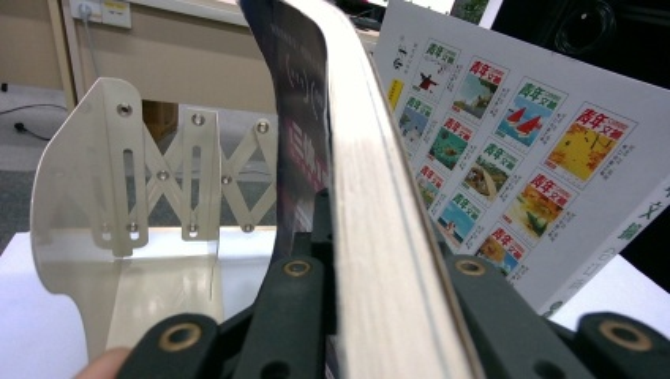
distance camera to pixel (294, 303): 6.6 cm
pixel (609, 183) distance to camera: 14.8 cm
camera-to-pixel (568, 131) distance: 16.4 cm
distance camera to pixel (201, 190): 29.6 cm
sensor-to-pixel (446, 221) distance: 22.0 cm
Euclidean distance pixel (609, 183) to pixel (596, 259): 3.4 cm
pixel (204, 335) range from camera: 6.1 cm
pixel (596, 259) observed depth: 15.3 cm
